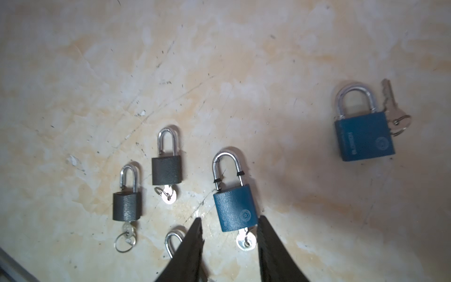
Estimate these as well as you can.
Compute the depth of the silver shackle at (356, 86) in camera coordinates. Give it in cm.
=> ~14.4 centimeters.
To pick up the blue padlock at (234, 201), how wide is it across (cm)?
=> ~3.5 centimeters.
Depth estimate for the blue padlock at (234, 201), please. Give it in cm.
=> ~15.0 centimeters.
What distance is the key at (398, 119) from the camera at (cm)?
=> ~13.6 centimeters.
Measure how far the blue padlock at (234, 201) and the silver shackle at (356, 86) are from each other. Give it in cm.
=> ~15.0 centimeters.
